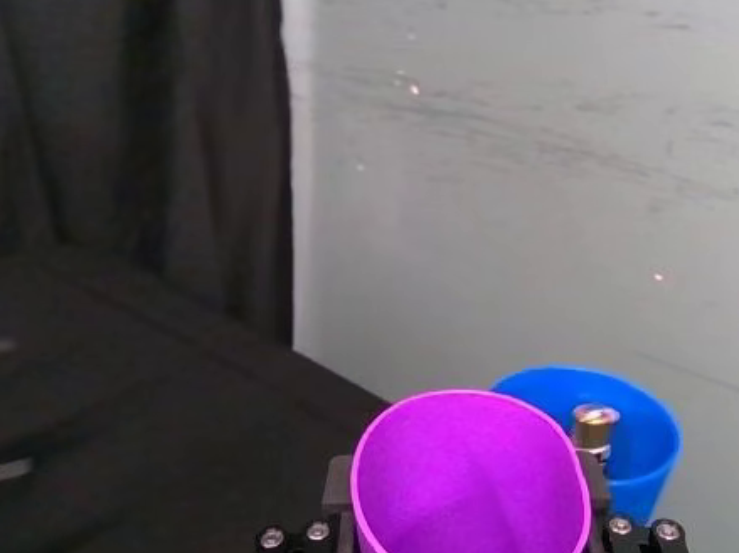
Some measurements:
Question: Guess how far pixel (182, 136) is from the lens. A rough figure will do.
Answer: 85 centimeters.

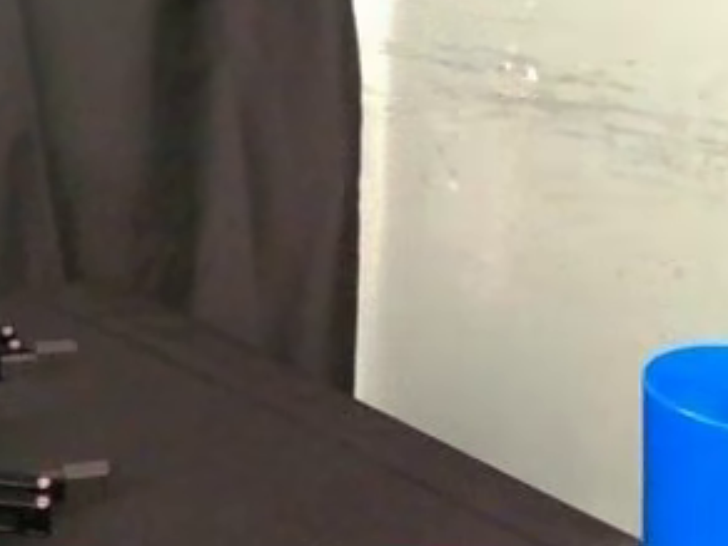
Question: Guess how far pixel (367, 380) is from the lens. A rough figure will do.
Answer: 113 centimeters.

